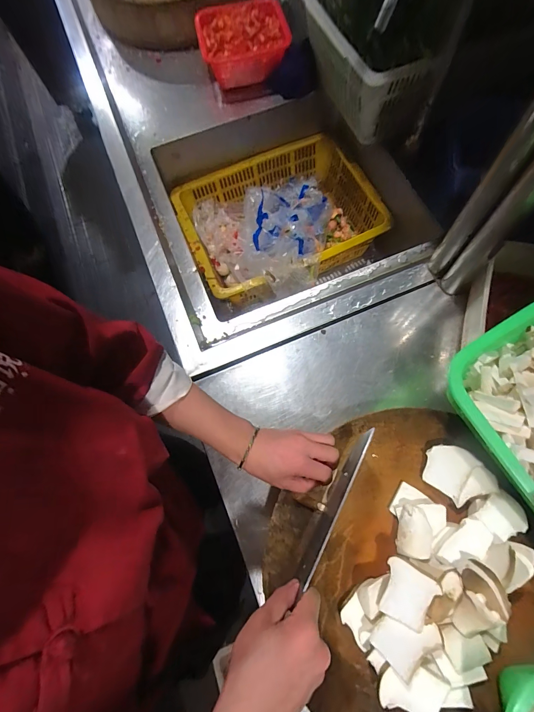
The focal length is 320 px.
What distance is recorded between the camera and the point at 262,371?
569mm

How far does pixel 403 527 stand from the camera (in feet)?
1.285

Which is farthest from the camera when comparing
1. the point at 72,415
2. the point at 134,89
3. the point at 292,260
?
the point at 134,89

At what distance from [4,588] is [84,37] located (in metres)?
1.639

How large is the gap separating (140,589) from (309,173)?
1.046 meters

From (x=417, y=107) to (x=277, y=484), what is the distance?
755 mm

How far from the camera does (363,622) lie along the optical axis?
0.374 metres

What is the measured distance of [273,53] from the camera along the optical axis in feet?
2.816

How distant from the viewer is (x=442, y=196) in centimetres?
78.3

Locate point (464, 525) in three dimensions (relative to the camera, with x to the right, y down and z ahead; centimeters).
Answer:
(25.4, 21.8, 37.9)

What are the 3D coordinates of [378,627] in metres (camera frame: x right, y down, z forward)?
(0.134, 0.322, 0.351)

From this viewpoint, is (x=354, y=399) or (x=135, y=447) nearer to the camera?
(x=135, y=447)

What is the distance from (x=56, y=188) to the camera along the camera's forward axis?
1993 mm

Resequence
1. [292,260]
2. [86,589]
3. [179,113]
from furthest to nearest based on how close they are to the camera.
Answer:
[179,113], [292,260], [86,589]

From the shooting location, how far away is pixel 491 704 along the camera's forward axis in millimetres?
336

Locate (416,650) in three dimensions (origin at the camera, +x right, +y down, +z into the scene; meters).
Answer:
(0.166, 0.325, 0.322)

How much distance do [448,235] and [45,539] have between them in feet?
2.122

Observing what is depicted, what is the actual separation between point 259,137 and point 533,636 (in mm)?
1166

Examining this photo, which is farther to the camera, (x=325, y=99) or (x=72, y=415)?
(x=325, y=99)

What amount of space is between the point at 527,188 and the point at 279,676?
557mm

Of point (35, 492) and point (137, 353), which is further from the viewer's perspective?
point (137, 353)

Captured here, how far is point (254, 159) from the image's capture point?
92.0 cm

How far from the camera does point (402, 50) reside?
26.29 inches
